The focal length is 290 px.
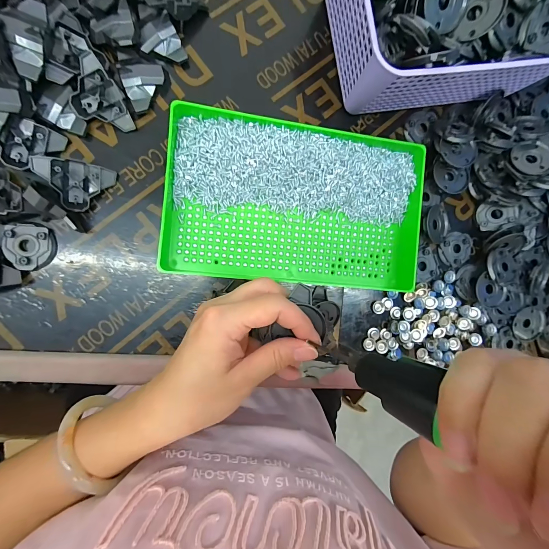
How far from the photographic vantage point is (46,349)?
26.6cm

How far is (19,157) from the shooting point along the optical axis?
254 mm

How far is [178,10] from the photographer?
10.34 inches

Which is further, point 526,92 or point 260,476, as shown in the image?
point 526,92

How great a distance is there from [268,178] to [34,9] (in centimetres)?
22.6

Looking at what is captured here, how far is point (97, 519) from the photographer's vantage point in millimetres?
176

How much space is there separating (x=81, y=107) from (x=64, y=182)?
70 millimetres

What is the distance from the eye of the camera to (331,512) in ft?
0.68

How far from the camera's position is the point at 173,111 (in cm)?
24.4

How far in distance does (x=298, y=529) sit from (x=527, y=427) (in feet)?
0.56

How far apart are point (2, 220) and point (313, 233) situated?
11.24 inches

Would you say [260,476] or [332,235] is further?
[332,235]

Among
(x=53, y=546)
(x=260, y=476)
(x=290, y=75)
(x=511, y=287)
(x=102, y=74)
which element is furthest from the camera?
(x=511, y=287)

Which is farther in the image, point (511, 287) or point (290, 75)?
point (511, 287)

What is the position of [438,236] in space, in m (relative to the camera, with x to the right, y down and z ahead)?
(0.184, -0.042, 0.323)

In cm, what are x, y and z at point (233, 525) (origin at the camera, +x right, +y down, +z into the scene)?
(-2.7, 16.3, 18.6)

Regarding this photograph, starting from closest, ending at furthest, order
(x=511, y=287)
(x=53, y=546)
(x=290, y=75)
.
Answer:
(x=53, y=546)
(x=290, y=75)
(x=511, y=287)

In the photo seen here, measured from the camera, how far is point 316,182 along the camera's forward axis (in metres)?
0.28

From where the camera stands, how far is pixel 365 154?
28.0cm

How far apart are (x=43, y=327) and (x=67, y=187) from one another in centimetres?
13.1

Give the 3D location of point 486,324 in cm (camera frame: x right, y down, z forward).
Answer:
(25.1, 5.9, 33.9)

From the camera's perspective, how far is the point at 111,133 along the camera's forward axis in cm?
27.2

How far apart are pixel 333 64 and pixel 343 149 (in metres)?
0.11
